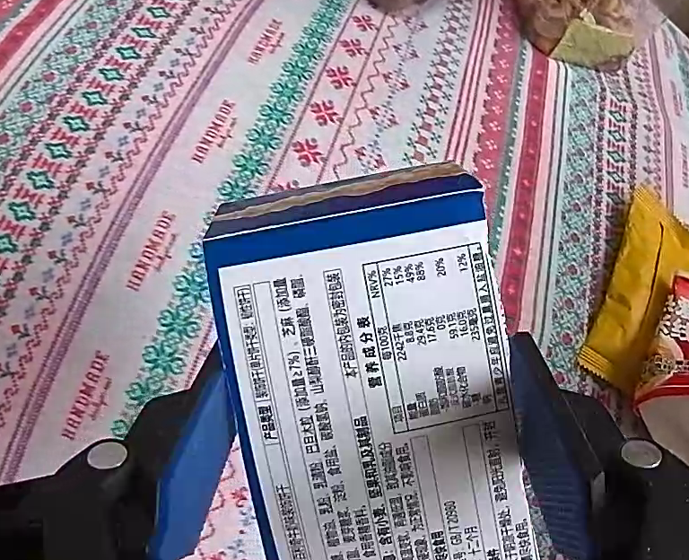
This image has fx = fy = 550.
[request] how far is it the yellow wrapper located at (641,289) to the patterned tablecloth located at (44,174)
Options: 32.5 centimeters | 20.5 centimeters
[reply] 32.5 centimeters
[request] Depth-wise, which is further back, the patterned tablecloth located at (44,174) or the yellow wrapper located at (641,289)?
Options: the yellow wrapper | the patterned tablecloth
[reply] the yellow wrapper
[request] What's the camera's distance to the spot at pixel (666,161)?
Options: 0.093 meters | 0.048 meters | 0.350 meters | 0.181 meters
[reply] 0.350 meters
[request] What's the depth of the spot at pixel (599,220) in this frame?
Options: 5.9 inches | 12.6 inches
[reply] 12.6 inches
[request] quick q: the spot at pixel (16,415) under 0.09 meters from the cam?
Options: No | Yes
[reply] No
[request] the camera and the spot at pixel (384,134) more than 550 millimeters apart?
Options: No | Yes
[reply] No
